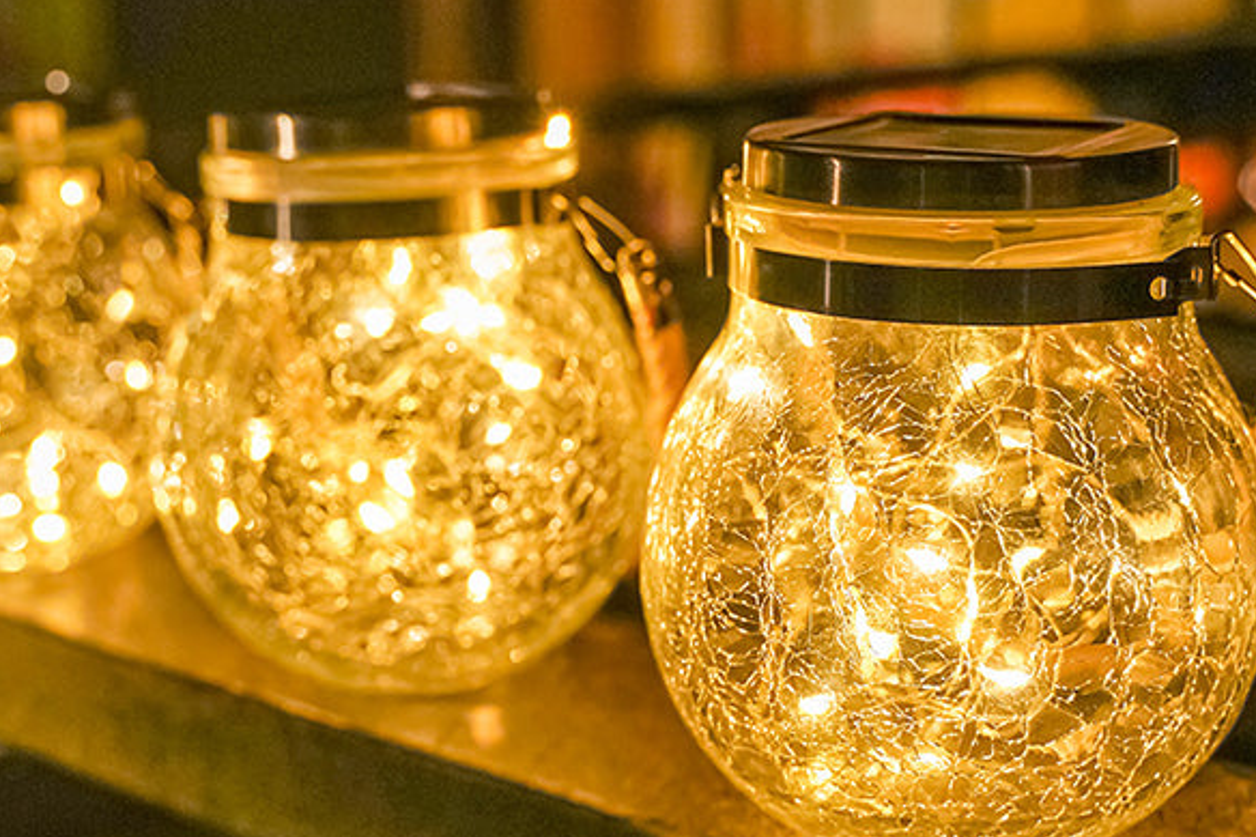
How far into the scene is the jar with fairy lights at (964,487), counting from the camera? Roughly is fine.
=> roughly 42 cm
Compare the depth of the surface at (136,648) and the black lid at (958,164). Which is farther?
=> the surface at (136,648)
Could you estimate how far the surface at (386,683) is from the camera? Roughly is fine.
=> roughly 53 cm
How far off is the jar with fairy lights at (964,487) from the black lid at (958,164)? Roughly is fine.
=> roughly 5 cm
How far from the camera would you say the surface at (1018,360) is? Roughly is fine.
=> roughly 43 cm
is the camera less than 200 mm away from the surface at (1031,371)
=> no
